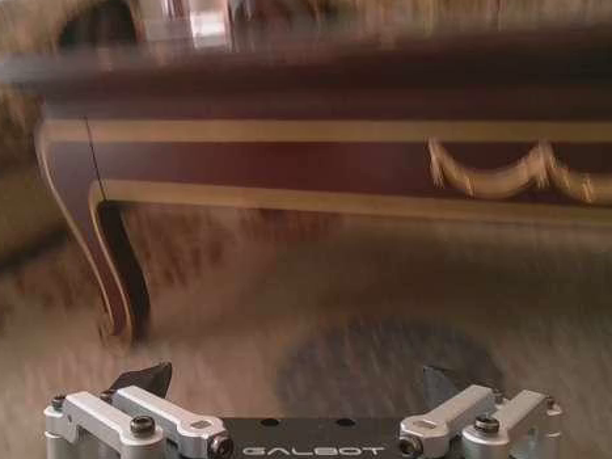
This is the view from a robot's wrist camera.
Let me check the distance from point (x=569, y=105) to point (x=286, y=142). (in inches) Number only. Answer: 11.5
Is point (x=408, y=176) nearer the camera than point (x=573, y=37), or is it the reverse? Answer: point (x=573, y=37)
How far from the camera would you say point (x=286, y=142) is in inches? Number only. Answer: 24.1
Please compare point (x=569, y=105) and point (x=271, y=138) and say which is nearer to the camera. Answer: point (x=569, y=105)
